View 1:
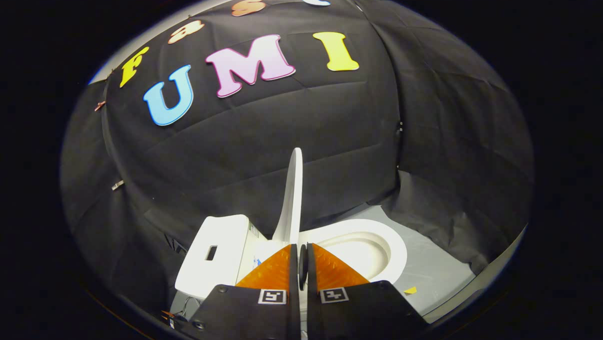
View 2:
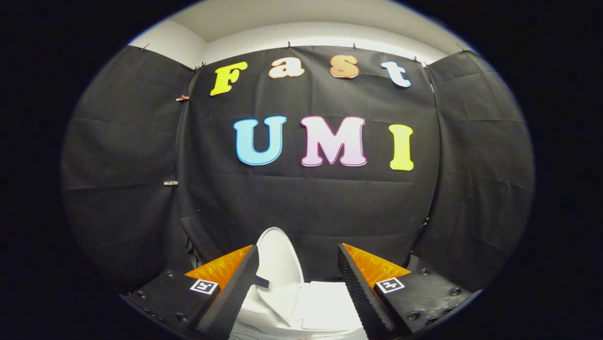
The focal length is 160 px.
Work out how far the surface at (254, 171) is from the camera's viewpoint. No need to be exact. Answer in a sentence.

From the lens, the surface at (254, 171) is about 92 cm away.

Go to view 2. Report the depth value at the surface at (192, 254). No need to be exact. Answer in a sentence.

The surface at (192, 254) appears at a camera distance of 89 cm.

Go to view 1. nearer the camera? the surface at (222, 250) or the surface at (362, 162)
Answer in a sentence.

Of the surface at (222, 250) and the surface at (362, 162), the shallower in depth is the surface at (222, 250).

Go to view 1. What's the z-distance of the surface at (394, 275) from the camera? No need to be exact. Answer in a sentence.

The estimated depth of the surface at (394, 275) from the camera is 31 cm.

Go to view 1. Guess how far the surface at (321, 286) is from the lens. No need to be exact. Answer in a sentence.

The surface at (321, 286) has a depth from the camera of 7 cm.

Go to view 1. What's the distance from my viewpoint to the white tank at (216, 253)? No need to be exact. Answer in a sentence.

The white tank at (216, 253) has a depth from the camera of 35 cm.

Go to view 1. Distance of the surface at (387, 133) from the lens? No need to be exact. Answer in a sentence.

The camera is separated from the surface at (387, 133) by 78 cm.

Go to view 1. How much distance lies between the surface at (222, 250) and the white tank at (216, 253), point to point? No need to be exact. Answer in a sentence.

Measured point to point, the surface at (222, 250) and the white tank at (216, 253) are 2 cm apart.

